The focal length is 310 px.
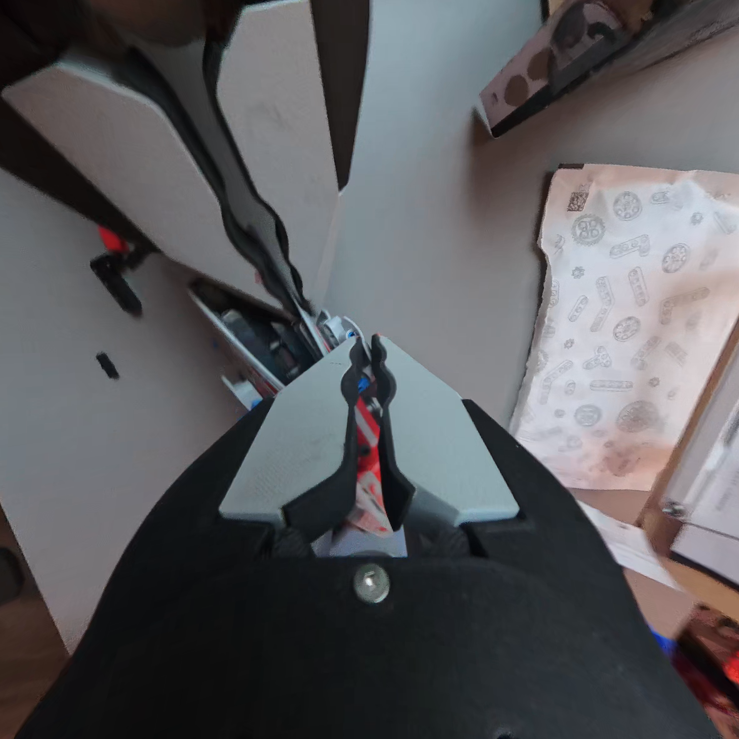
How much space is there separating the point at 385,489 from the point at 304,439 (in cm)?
2.5

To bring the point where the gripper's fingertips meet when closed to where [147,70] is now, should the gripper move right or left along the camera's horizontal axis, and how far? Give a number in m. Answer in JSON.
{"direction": "left", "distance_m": 0.053}

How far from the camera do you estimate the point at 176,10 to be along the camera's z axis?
0.234 ft

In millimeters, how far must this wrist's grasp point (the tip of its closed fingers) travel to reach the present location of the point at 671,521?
276

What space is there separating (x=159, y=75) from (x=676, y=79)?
0.277 metres

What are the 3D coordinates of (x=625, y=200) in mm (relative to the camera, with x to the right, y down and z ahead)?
(165, -109, 200)

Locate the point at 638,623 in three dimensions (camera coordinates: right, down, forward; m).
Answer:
(0.042, 0.040, 0.049)

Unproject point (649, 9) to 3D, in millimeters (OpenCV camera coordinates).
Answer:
(83, -106, 91)

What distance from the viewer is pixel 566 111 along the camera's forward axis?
0.601ft

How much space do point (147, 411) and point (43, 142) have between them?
0.190 meters

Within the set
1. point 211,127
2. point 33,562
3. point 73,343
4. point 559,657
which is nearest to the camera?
point 559,657

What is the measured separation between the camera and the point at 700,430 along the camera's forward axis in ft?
0.651

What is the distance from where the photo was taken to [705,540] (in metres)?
0.220

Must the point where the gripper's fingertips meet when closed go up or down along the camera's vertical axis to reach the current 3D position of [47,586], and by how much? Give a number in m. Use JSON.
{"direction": "down", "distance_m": 0.198}

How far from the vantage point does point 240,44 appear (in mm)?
65

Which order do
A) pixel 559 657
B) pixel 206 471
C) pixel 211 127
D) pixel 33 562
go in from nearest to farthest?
1. pixel 559 657
2. pixel 206 471
3. pixel 211 127
4. pixel 33 562

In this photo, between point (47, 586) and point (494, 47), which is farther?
point (47, 586)

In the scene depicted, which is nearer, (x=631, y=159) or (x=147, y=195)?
(x=147, y=195)

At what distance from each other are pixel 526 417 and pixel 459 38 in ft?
0.805

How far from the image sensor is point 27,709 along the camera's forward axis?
1115 mm

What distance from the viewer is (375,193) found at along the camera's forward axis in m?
0.187

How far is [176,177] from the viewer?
0.080 meters

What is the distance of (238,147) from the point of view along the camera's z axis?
8.0cm

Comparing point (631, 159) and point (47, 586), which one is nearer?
point (631, 159)

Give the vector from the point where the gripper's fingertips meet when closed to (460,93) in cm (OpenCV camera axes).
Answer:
(5.1, -14.0, 2.0)

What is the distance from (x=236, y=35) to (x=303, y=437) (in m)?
0.089
